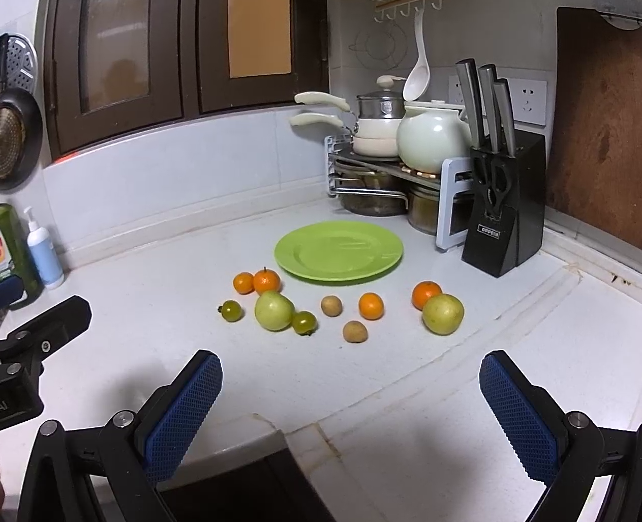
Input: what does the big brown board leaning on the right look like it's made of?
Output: wood
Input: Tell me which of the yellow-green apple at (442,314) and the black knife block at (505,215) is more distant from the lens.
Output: the black knife block
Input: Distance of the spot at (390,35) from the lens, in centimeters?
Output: 60.1 centimeters
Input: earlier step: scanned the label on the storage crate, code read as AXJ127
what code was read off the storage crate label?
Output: the code on the crate label was AXJ127.
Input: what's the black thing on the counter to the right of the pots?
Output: it's a knife block with knives and scissors in it.
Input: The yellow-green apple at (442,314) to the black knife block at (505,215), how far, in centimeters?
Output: 20.5 centimeters
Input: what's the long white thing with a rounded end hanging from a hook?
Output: it's a white spoon or ladle.
